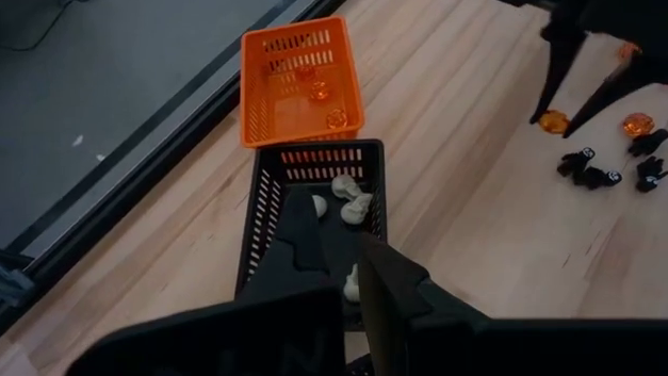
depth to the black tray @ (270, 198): 0.32m
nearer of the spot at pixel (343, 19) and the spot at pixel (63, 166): The spot at pixel (343, 19)
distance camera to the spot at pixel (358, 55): 0.43m
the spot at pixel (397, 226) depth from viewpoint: 0.32m
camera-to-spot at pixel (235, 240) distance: 0.33m
